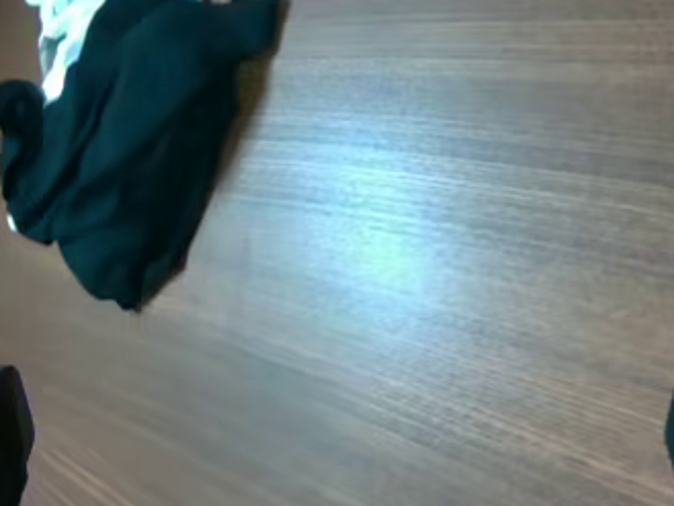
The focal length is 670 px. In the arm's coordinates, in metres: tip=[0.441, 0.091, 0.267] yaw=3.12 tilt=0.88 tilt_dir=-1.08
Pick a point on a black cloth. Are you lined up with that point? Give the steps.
Black cloth: at (109, 158)
Where the gripper would land if lowered vertically: (653, 381)
Offset right in the picture ≈ -0.355 m
Offset up in the picture ≈ 0.153 m
Picture right, in the arm's axes = (cos(yaw), sin(yaw)) = (cos(3.12), sin(3.12)) = (-1.000, 0.022)
Picture up, in the arm's axes = (-sin(yaw), cos(yaw)) = (-0.022, -1.000)
Move = offset right · picture right + offset up · picture up = -0.355 · (-1.000, 0.022) + 0.153 · (-0.022, -1.000) = (0.352, -0.161) m
Goal = tip + move = (0.441, 0.091) + (0.352, -0.161) = (0.793, -0.070) m
Length of the move = √(0.352² + (-0.161)²) = 0.387 m
Lined up (within 0.02 m)? 0.387 ≥ 0.02, so no
